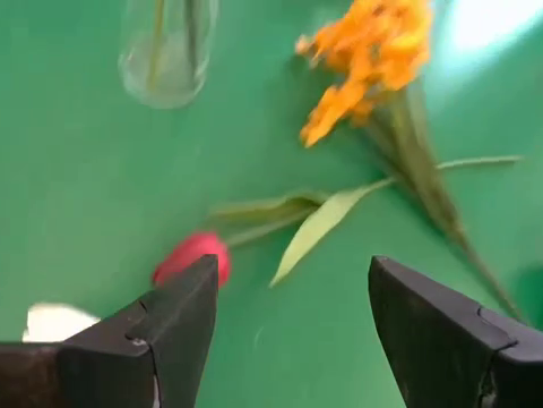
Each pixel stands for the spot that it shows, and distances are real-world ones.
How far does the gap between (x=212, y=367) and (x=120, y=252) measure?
0.299ft

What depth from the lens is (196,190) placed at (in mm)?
249

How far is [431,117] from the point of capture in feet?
1.085

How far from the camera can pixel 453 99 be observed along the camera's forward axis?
347mm

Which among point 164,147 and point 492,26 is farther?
point 492,26

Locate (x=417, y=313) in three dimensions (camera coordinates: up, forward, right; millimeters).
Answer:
(-22, 74, 29)

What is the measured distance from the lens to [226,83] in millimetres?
280

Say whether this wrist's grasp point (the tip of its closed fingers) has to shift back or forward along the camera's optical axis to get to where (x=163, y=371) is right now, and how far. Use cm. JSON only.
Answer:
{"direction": "back", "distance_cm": 4.2}

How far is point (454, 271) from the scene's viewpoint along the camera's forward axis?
309mm

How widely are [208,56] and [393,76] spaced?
136 mm

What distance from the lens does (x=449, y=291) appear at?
0.079 m

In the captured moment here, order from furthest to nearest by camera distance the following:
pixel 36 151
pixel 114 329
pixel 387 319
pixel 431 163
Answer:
pixel 431 163 > pixel 36 151 > pixel 387 319 > pixel 114 329

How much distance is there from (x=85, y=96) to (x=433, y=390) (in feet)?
0.826

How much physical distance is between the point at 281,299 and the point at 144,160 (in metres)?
0.134

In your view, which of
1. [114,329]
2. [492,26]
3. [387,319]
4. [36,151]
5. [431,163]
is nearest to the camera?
[114,329]

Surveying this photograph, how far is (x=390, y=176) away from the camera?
300 millimetres

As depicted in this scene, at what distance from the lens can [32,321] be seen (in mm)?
190

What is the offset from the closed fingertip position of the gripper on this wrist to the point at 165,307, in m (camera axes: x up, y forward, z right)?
(-0.001, -0.037, -0.025)

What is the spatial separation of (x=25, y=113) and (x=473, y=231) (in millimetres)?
345

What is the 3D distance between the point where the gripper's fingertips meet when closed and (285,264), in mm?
131

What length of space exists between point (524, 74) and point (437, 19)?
0.112m

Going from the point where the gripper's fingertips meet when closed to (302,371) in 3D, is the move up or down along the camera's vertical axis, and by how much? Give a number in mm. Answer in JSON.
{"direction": "down", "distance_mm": 93}

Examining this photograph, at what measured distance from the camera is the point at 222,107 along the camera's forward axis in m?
0.274

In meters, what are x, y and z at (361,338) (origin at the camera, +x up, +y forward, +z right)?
(-0.099, 0.272, 0.066)

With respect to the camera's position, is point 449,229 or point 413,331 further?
point 449,229

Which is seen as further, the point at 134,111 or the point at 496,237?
the point at 496,237

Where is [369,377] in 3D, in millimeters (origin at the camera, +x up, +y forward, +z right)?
(-125, 266, 70)
